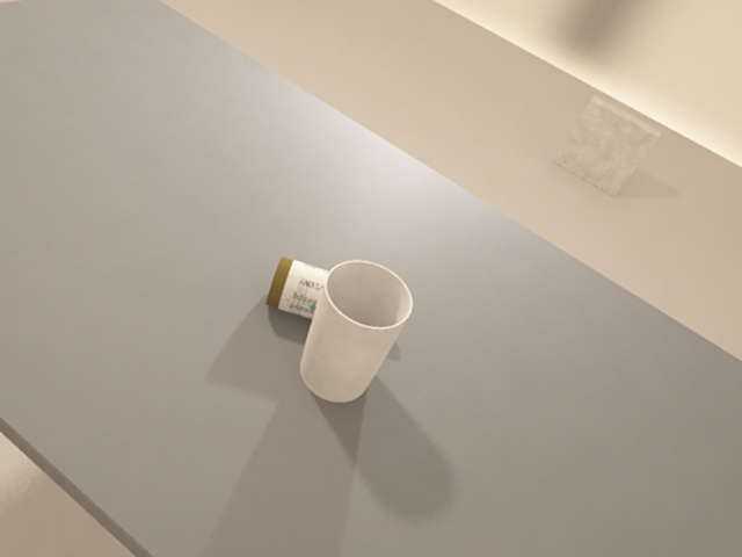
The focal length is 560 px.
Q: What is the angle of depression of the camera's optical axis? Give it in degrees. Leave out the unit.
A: 42
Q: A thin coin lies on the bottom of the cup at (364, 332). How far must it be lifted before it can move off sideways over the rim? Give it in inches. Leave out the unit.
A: 5.1
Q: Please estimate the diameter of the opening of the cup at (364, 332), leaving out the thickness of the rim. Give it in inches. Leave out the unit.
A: 3.4
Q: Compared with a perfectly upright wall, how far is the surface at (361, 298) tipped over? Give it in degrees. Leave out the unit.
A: 1
